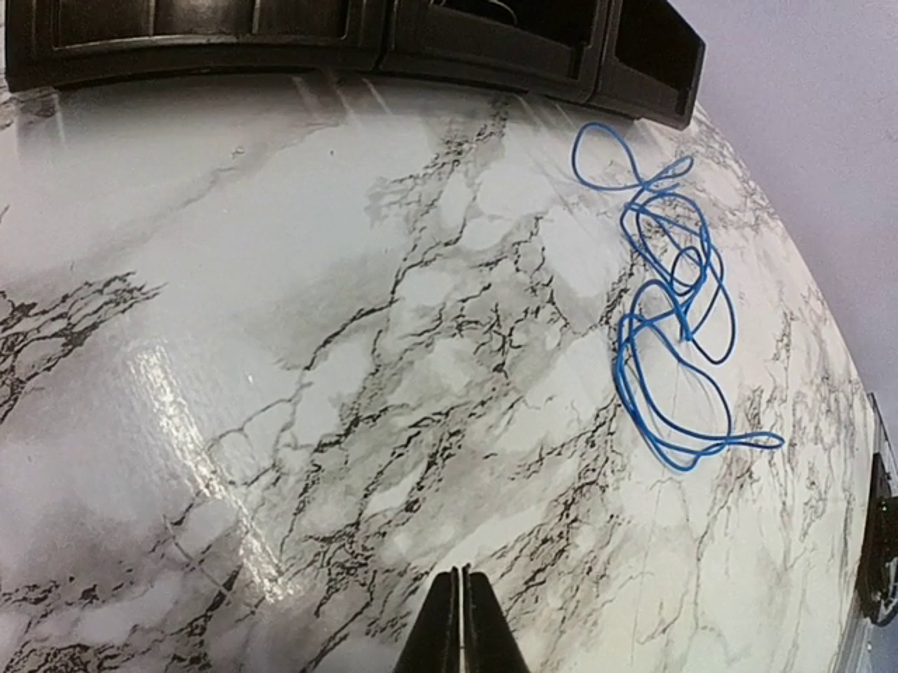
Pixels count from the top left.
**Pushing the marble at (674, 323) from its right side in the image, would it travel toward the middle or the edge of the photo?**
the middle

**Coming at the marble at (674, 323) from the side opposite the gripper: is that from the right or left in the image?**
right

